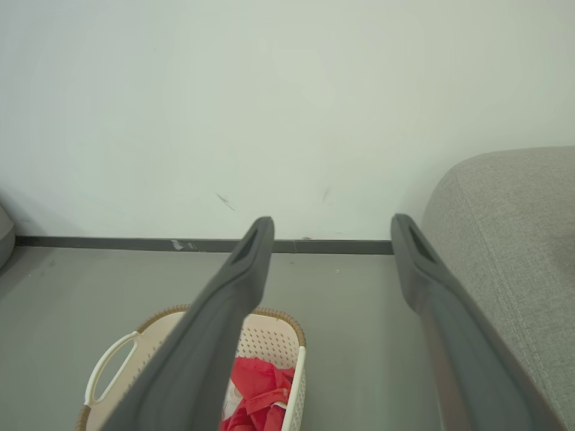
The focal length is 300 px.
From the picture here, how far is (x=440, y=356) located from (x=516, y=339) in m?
0.206

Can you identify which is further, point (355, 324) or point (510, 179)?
point (355, 324)

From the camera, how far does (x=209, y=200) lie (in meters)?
0.761

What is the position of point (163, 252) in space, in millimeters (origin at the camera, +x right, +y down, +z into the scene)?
(-362, 108, 918)

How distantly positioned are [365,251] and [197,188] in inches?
17.41

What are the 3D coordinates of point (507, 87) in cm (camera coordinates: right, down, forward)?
(34.9, -20.5, 43.5)

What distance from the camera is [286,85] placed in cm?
53.5

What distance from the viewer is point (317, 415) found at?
48.1 cm

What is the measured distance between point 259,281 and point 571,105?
0.603 metres

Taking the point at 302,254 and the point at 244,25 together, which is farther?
the point at 302,254

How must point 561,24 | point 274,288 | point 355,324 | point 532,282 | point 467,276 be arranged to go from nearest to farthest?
point 532,282 → point 467,276 → point 561,24 → point 355,324 → point 274,288

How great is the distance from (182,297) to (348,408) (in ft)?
1.521

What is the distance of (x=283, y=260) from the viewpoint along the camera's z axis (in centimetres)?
78.8

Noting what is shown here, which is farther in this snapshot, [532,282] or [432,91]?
[432,91]

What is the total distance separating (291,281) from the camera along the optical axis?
0.727m

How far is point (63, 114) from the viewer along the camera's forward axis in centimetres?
70.8

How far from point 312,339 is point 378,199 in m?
0.320

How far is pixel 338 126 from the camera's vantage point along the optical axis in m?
0.556

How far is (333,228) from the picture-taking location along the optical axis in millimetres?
717

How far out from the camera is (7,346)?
0.738 meters

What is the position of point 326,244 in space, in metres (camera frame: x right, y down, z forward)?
(0.101, 0.073, 0.752)

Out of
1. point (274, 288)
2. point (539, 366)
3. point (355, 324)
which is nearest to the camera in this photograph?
point (539, 366)

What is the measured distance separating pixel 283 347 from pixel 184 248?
1.608 feet
